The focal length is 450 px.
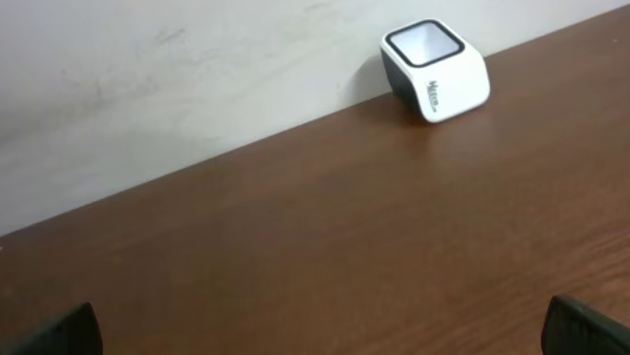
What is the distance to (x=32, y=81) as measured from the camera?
1.783 ft

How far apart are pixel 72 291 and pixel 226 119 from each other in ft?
0.91

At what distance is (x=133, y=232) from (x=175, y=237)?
0.223 ft

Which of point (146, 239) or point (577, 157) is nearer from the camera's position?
point (577, 157)

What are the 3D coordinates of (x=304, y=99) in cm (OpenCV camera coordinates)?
(-1.4, -10.9, 62.3)

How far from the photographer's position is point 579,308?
0.08 meters

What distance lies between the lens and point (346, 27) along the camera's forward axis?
587 millimetres

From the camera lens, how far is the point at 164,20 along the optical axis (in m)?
0.54

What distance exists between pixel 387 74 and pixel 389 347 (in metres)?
0.38

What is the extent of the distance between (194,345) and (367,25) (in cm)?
44.1

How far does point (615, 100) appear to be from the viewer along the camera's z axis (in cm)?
45.3

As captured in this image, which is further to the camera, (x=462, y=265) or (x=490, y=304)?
(x=462, y=265)

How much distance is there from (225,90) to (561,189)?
414mm

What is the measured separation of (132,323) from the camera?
389 mm

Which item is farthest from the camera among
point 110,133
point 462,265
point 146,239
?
point 110,133

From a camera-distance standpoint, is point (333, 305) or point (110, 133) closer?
point (333, 305)

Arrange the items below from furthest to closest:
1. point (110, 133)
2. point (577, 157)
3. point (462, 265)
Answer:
1. point (110, 133)
2. point (577, 157)
3. point (462, 265)

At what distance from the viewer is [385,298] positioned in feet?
1.08

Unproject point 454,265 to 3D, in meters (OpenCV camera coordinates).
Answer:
(0.104, 0.066, 0.336)

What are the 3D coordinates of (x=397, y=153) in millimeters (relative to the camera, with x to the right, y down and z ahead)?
(91, -27, 495)

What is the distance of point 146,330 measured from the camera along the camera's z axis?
37.8 centimetres

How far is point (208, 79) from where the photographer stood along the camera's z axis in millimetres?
585

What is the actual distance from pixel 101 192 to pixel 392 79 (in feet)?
1.39
